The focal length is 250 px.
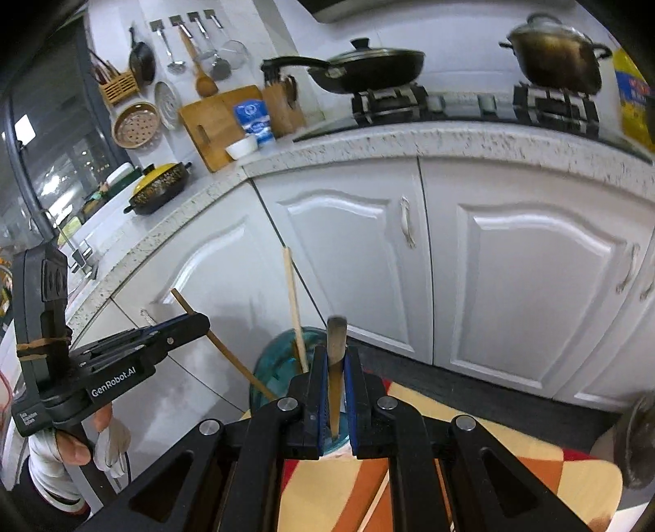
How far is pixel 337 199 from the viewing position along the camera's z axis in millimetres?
510

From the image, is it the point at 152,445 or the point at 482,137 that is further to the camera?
the point at 152,445

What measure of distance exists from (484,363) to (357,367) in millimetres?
687

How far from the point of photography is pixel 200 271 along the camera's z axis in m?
0.57

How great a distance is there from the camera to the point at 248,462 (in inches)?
2.08

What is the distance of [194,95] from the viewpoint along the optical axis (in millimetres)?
606

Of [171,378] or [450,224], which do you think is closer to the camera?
[450,224]

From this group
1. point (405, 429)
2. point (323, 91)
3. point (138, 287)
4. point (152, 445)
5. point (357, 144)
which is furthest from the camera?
point (323, 91)

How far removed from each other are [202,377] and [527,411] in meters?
1.00

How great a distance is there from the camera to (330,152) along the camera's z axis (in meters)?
0.40

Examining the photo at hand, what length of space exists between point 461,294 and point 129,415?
0.88 m

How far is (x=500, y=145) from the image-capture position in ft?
0.76

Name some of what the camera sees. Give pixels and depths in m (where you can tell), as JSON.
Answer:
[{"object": "brown stick", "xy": [336, 339], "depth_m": 0.112}, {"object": "blue glass jar", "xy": [278, 368]}]

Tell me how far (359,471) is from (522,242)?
0.42 meters

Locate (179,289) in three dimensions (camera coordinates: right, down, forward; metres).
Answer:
(-0.363, -0.002, 0.530)

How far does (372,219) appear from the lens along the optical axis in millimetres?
496

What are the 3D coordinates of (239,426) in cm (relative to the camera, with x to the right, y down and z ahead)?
(-3.0, 4.6, 7.2)

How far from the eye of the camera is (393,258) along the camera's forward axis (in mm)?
544
